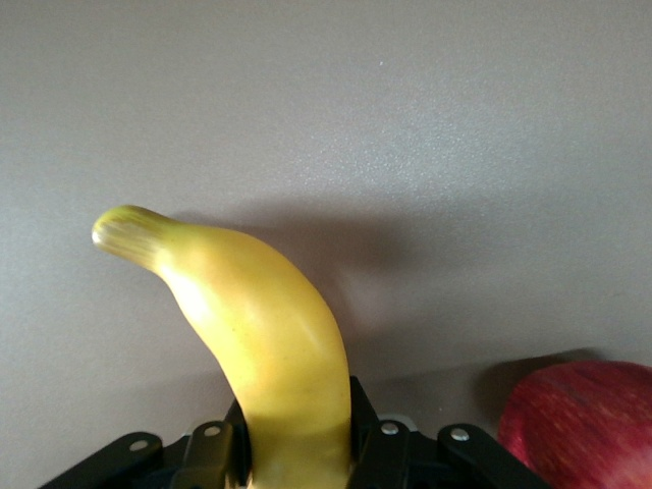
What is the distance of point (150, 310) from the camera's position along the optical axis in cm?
16.4

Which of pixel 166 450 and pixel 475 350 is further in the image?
pixel 475 350

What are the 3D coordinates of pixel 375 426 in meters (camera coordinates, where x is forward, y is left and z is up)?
(0.116, -0.014, -0.053)

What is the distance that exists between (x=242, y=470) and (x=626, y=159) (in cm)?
16.9

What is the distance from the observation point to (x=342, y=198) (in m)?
0.153

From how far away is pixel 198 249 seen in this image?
11.3 cm

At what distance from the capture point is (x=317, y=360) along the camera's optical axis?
11.1cm

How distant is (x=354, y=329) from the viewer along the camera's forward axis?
159mm

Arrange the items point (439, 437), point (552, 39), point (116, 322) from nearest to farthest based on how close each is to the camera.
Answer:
point (439, 437) → point (552, 39) → point (116, 322)

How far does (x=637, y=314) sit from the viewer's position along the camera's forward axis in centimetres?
14.8

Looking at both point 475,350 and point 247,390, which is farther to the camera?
point 475,350

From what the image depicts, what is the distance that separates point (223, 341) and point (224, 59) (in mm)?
107

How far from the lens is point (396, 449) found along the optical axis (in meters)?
0.105

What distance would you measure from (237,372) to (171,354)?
0.069 metres

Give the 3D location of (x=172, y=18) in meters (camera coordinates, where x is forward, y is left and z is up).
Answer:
(0.150, 0.060, 0.088)

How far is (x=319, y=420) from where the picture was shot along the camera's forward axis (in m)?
0.110

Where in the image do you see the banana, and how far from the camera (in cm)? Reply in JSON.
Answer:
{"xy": [267, 347], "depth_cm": 10.8}

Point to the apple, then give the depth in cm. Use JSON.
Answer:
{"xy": [581, 422], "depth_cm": 11.0}

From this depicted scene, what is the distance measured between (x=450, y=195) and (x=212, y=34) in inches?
4.31
